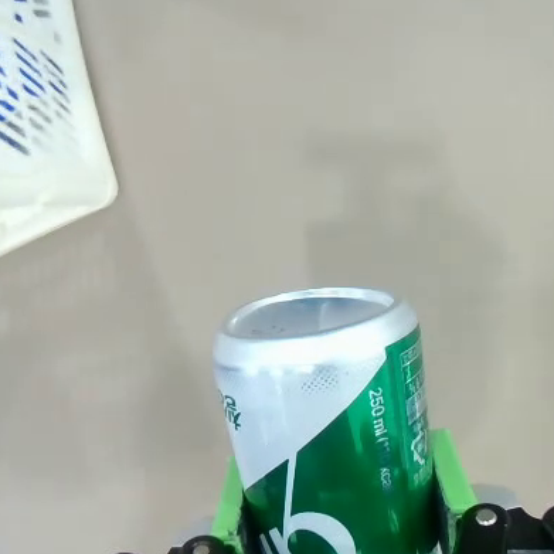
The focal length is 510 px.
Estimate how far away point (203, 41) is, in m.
0.314
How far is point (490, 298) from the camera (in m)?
0.350
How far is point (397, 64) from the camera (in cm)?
31.6
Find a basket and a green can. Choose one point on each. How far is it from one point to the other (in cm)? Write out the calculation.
Basket: pixel (12, 145), depth: about 20.1 cm
Green can: pixel (318, 366), depth: about 10.6 cm
Gap across the image: about 17.2 cm
Depth gap = 20.1 - 10.6 = 9.5 cm
Straight-line distance = sqrt(gap across the image^2 + depth gap^2) = sqrt(17.2^2 + 9.5^2) = 19.6 cm
